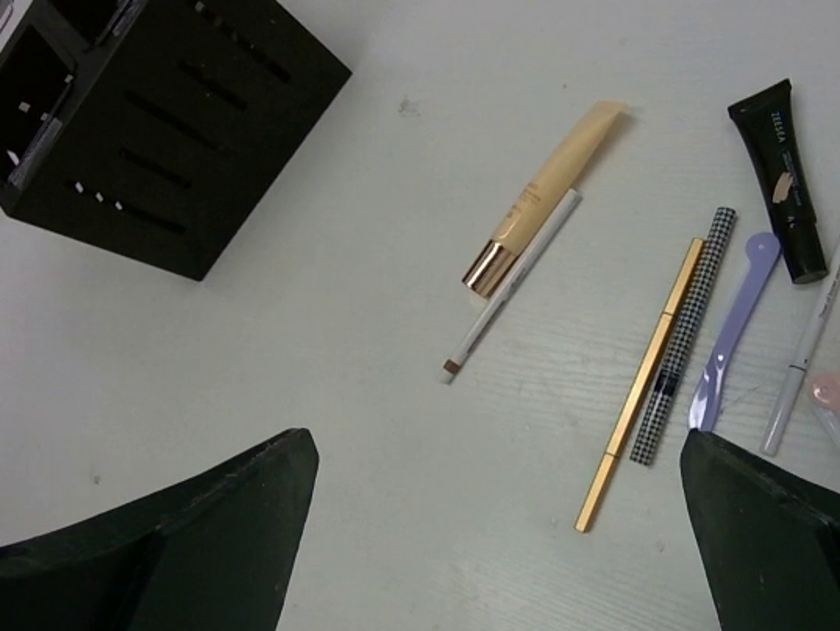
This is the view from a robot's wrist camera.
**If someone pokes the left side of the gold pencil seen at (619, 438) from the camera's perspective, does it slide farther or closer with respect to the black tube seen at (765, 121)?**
closer

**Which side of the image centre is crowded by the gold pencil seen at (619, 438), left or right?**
right

